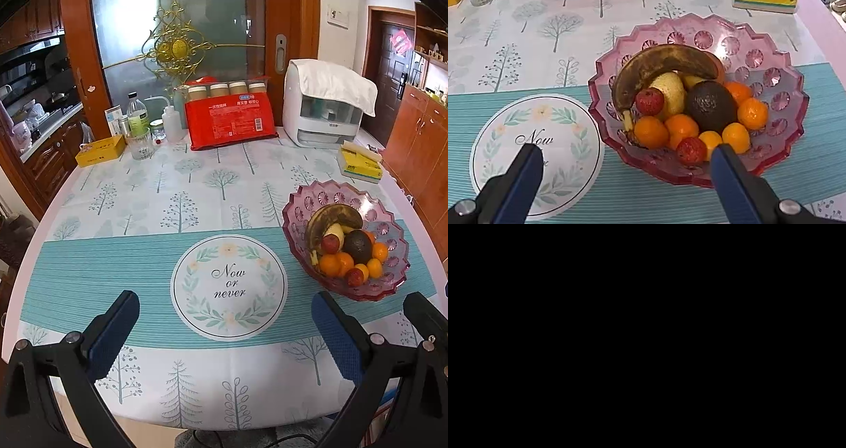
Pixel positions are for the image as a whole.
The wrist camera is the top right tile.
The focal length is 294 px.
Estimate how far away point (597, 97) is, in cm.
35.6
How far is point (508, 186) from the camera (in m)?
0.089
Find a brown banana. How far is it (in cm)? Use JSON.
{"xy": [664, 61], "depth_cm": 34.0}
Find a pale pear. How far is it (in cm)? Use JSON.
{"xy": [671, 92], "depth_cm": 34.6}
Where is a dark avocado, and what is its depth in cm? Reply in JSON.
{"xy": [710, 106], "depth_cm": 33.0}
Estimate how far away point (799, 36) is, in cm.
49.0
